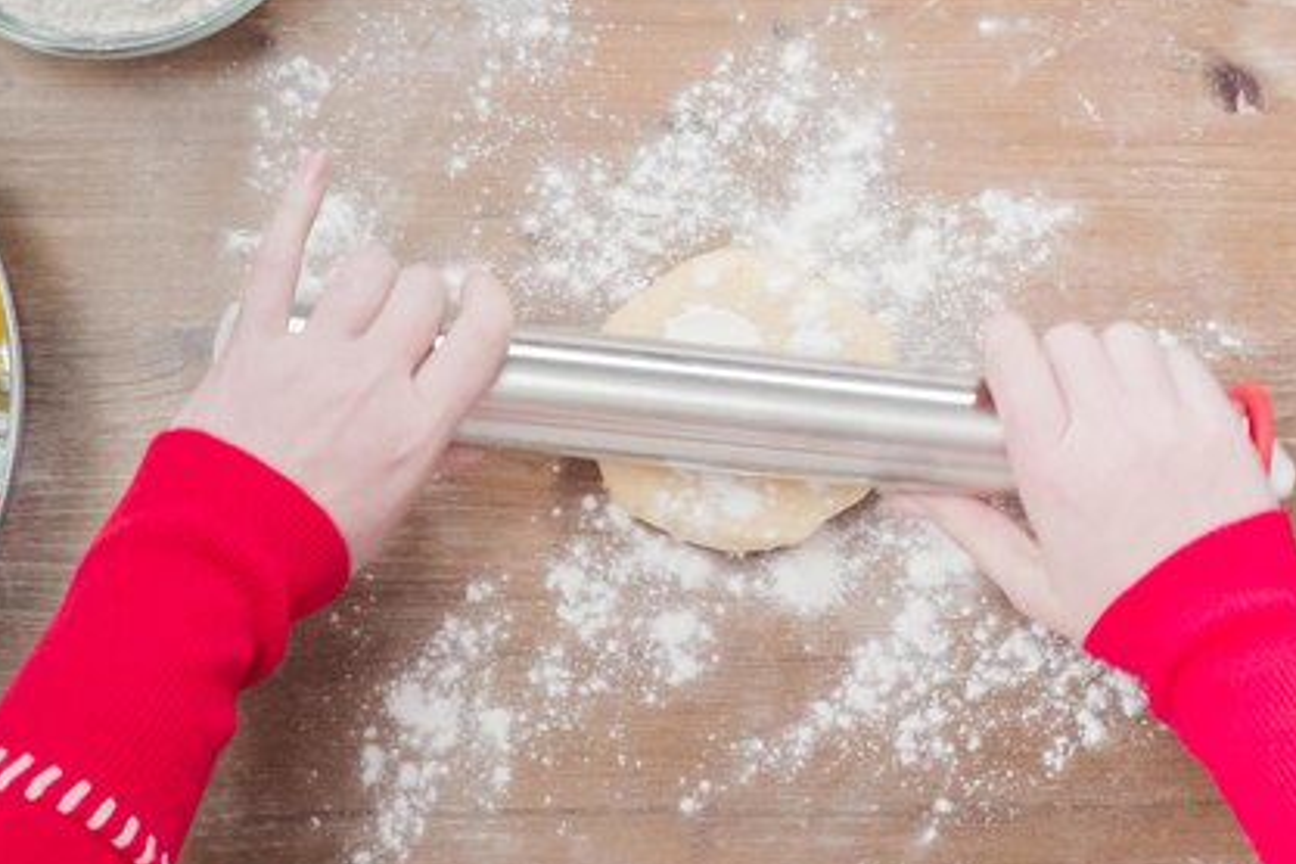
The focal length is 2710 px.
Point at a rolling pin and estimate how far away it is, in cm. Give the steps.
Pixel: (759, 411)
Opposite edges: (293, 327), (1291, 467)
Apparent size = √((1291 - 293)² + (467 - 327)²) = 1008 px
True size ≈ 39.2 cm
Distance = focal length × true size / apparent size = 2710 × 39.2 / 1008 = 105.4 cm
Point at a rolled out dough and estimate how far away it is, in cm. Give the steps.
Pixel: (753, 327)
Opposite edges: (716, 548), (766, 256)
Apparent size = √((766 - 716)² + (548 - 256)²) = 296 px
True size ≈ 12.1 cm
Distance = focal length × true size / apparent size = 2710 × 12.1 / 296 = 110.8 cm
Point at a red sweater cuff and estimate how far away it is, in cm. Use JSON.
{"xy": [1216, 604], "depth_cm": 101.7}
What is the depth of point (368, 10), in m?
1.132
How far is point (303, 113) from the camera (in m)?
1.127
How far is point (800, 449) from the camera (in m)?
1.061
